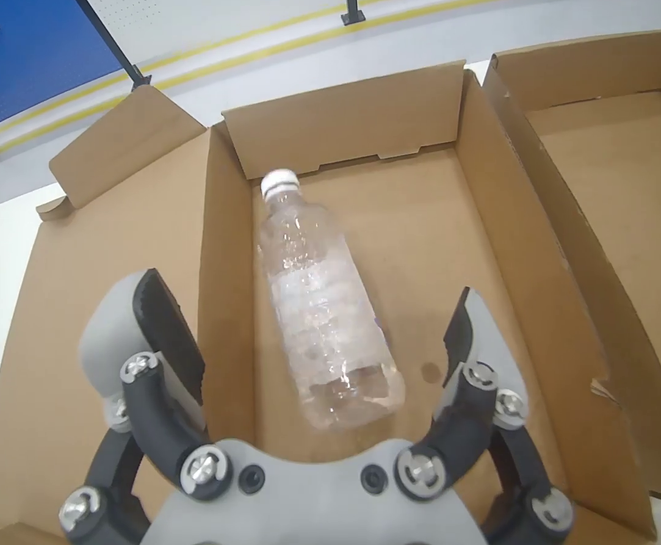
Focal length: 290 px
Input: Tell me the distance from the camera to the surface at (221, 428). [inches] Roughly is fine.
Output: 7
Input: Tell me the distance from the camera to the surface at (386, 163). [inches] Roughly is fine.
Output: 11
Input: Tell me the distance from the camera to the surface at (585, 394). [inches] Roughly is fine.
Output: 6
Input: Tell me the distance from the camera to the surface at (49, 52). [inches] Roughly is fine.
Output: 63
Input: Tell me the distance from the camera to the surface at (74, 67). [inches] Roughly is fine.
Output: 68
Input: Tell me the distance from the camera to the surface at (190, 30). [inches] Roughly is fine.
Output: 68
